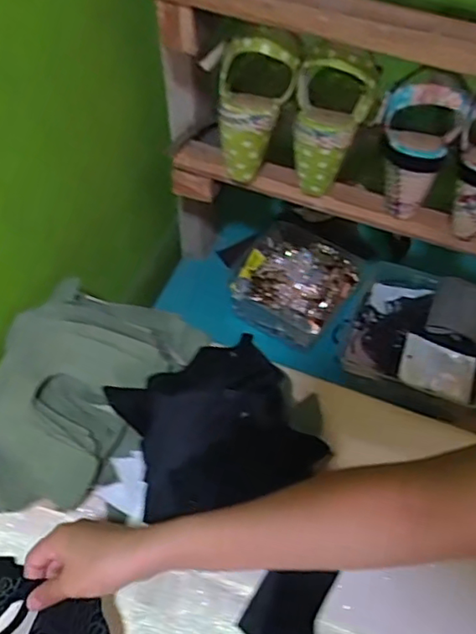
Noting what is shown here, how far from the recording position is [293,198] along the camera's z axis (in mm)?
694

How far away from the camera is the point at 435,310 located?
848 millimetres

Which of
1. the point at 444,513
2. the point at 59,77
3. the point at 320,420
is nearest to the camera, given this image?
the point at 444,513

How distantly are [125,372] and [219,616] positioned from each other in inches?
9.85

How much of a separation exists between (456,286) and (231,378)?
0.403 meters

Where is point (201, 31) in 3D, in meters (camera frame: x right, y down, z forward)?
(-0.035, -0.280, 0.615)

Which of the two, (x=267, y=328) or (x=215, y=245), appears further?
(x=215, y=245)

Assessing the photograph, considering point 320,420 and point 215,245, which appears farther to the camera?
point 215,245

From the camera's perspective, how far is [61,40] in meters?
0.666

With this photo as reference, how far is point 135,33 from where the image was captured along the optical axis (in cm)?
71.6

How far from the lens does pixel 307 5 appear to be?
0.535m

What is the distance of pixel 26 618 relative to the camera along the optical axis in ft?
1.499

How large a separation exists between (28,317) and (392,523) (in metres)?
0.407

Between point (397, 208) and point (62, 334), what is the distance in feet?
1.232

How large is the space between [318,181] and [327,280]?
0.213 metres

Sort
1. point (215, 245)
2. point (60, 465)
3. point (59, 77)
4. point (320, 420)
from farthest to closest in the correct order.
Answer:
point (215, 245)
point (59, 77)
point (320, 420)
point (60, 465)

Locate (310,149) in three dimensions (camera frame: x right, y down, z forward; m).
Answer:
(0.074, -0.169, 0.619)

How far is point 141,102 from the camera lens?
777 mm

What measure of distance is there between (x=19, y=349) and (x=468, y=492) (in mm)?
434

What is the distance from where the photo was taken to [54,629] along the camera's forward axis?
17.96 inches

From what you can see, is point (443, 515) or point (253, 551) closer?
point (443, 515)

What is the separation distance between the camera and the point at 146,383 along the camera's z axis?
0.582 metres

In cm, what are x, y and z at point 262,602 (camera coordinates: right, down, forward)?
(2.3, 26.0, 51.6)
